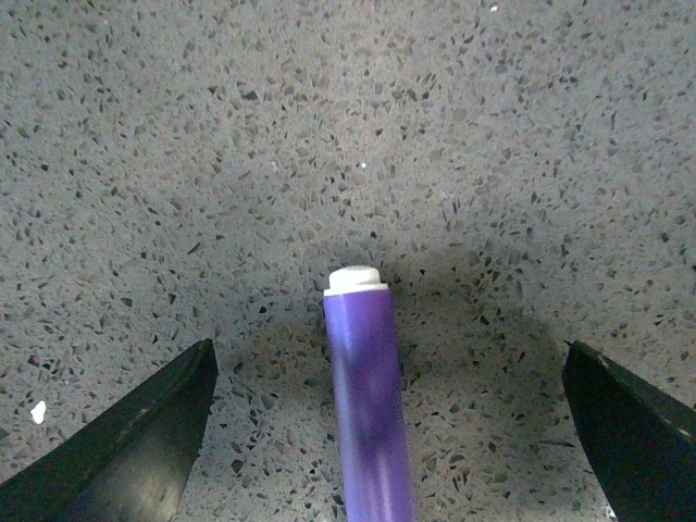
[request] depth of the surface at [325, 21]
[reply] 118 mm.
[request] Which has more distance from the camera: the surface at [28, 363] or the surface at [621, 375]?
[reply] The surface at [28, 363].
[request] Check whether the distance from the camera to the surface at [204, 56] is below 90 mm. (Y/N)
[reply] N.
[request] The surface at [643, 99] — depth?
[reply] 114 mm.
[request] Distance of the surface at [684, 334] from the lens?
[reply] 107 mm.
